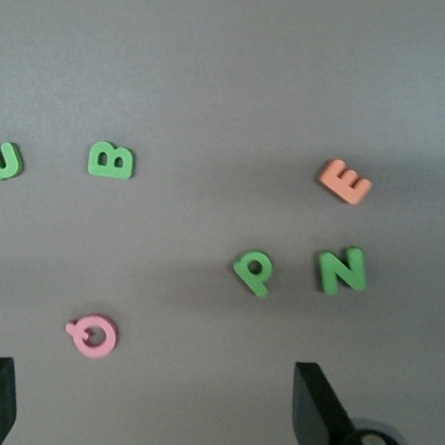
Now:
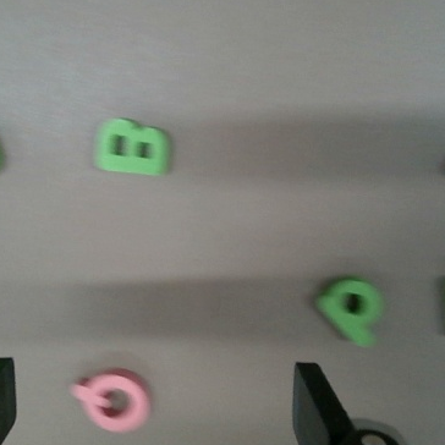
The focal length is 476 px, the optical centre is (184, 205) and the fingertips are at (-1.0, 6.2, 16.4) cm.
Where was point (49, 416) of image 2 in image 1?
[46, 347]
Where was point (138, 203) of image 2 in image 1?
[113, 197]
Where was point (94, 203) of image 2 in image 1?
[84, 197]
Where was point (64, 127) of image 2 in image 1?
[66, 146]
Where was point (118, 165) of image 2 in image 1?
[100, 172]
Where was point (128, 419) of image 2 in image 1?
[103, 349]
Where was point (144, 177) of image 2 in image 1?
[117, 180]
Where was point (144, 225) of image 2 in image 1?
[117, 213]
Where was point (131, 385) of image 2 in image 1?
[105, 324]
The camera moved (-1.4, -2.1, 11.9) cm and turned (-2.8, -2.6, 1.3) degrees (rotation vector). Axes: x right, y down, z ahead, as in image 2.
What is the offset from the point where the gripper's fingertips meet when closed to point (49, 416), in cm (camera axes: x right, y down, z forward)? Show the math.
Same point in image 1: (46, 347)
Lens distortion: small
With the camera's turn undone = (46, 347) rotated by (2.8, 2.6, -1.3) degrees = (74, 323)
Parallax in y = 323 - 416 = -93 px
Pixels from centre = 323 - 205 = 118 px
Depth = (focal length · move down - pixels from centre · move ahead) / parallax = (476 · (-2.1) - 118 · 11.9) / (-93) = (-999.6 - 1404.2) / (-93) = -2403.8 / (-93) = 25.8 cm
Right of the camera = (x - centre x) · depth / focal length = (49 - 184) · 25.8 / 476 = -7.3 cm
Down from the camera = (y - centre y) · depth / focal length = (416 - 205) · 25.8 / 476 = 11.4 cm
From the fingertips = (right, down, depth) - fingertips = (-7.3, 11.4, 25.8) - (-1.0, 6.2, 16.4) = (-6.3, 5.2, 9.4) cm
Would closing now pinch that exact spot? no
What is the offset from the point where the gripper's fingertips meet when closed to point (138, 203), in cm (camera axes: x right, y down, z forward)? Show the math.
Same point in image 1: (113, 197)
Lens distortion: small
With the camera's turn undone = (113, 197) rotated by (2.8, 2.6, -1.3) degrees = (134, 175)
Parallax in y = 175 - 203 = -28 px
Pixels from centre = 175 - 205 = -30 px
Depth = (focal length · move down - pixels from centre · move ahead) / parallax = (476 · (-2.1) - (-30) · 11.9) / (-28) = (-999.6 - (-357)) / (-28) = -642.6 / (-28) = 22.9 cm
Right of the camera = (x - centre x) · depth / focal length = (138 - 184) · 22.9 / 476 = -2.2 cm
Down from the camera = (y - centre y) · depth / focal length = (203 - 205) · 22.9 / 476 = -0.1 cm
From the fingertips = (right, down, depth) - fingertips = (-2.2, -0.1, 22.9) - (-1.0, 6.2, 16.4) = (-1.2, -6.3, 6.5) cm
Would closing now pinch that exact spot? no
